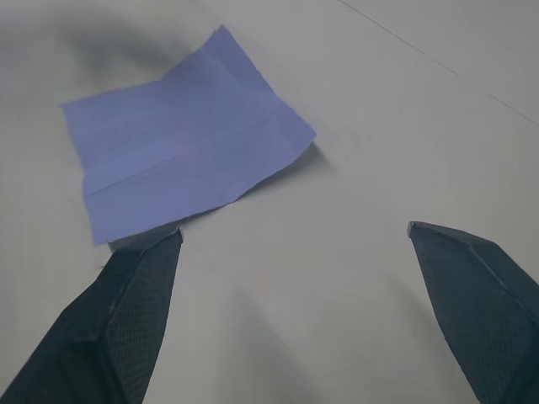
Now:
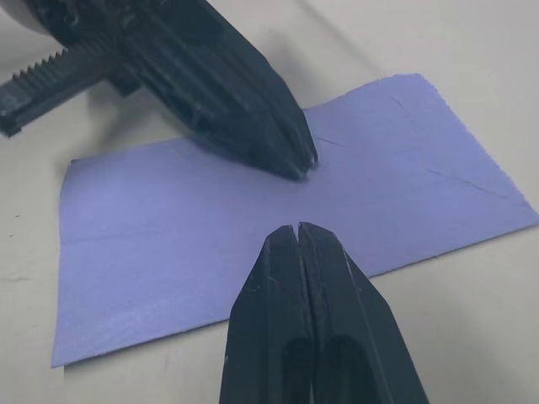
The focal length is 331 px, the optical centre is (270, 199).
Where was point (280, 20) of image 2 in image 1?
[177, 25]
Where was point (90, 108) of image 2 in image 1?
[77, 88]
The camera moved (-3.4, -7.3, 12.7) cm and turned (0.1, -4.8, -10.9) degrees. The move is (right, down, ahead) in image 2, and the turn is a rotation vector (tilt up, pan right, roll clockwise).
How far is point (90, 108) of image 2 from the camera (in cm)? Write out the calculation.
In image 1: (77, 88)
Lens distortion: small
Corrected for the turn = (77, 88) rotated by (-0.1, 4.8, 10.9) degrees = (135, 63)
Shift in x = 135 - 90 = 45 px
Pixels from centre = 135 - 270 = -135 px
Depth = (focal length * move right - pixels from centre * move ahead) / shift = (331 * (-3.4) - (-135) * 12.7) / 45 = (-1125.4 - (-1714.5)) / 45 = 589.1 / 45 = 13.1 cm
